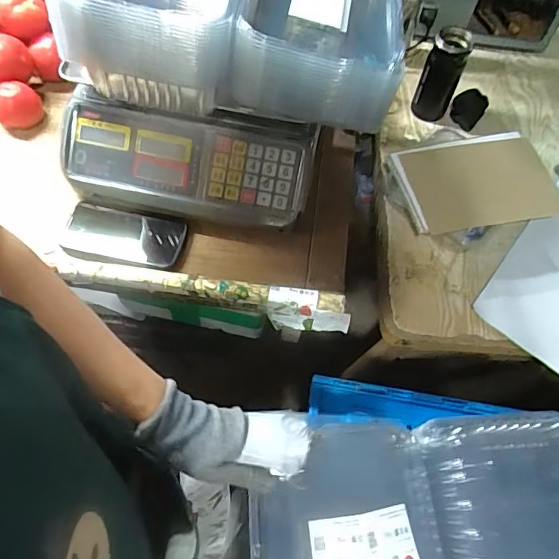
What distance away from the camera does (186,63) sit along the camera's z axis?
19.42 inches

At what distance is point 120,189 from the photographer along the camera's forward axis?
0.633 m

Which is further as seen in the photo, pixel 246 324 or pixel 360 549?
pixel 246 324

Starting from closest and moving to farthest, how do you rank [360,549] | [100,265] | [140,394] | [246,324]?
[140,394], [360,549], [100,265], [246,324]

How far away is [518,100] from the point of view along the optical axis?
89.0cm

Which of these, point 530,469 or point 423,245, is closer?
point 530,469

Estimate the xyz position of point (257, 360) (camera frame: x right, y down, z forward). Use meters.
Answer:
(-0.062, 0.231, 1.351)

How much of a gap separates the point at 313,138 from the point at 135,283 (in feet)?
0.946

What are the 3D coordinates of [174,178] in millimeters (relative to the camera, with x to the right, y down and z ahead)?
(-139, -133, 625)

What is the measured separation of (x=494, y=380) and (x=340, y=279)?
0.534m

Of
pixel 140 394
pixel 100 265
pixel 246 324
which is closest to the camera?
pixel 140 394

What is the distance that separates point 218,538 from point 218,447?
0.269 meters

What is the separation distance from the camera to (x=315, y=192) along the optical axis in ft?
2.197

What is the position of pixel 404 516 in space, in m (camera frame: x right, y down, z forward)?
(0.112, 0.213, 0.426)

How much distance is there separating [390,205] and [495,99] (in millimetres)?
321

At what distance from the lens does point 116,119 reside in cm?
62.6

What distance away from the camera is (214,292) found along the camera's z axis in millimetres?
586

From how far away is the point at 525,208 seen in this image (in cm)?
65.0

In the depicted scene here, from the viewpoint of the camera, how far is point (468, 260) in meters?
0.709

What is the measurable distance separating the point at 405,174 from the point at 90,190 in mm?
439

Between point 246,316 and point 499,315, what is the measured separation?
41.9 centimetres

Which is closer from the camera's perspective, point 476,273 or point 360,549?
point 360,549

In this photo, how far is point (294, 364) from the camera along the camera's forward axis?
136.0 centimetres
